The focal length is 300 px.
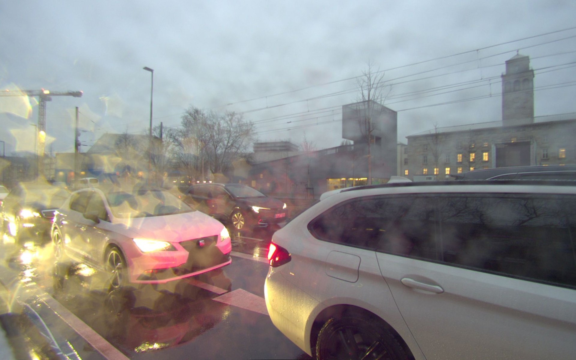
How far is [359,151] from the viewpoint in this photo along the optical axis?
43511mm

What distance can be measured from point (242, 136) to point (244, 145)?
4.05 meters

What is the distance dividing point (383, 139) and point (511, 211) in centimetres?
4639

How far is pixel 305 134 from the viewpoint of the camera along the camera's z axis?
85.7 ft

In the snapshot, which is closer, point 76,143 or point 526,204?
point 526,204

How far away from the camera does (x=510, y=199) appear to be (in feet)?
5.30

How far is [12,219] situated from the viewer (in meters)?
9.02

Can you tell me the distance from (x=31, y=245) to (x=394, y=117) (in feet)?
159

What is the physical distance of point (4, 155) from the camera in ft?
169

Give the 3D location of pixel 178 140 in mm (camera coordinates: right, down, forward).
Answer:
(-22646, -7944, 64353)

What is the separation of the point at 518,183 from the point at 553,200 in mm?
161

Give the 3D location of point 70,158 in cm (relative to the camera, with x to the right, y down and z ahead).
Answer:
(-2100, -196, 2945)

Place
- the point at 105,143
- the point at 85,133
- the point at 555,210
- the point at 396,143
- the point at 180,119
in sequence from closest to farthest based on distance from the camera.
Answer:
the point at 555,210
the point at 85,133
the point at 105,143
the point at 396,143
the point at 180,119

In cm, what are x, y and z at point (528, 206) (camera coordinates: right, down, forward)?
(129, 14, 157)

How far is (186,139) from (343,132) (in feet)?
115

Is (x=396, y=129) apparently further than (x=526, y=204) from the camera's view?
Yes

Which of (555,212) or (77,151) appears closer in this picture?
(555,212)

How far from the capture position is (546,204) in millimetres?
1561

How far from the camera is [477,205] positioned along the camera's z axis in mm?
1701

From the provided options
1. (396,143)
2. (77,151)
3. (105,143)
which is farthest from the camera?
(396,143)

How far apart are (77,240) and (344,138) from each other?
42375mm

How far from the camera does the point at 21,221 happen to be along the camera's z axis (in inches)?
336

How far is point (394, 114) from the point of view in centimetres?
4840
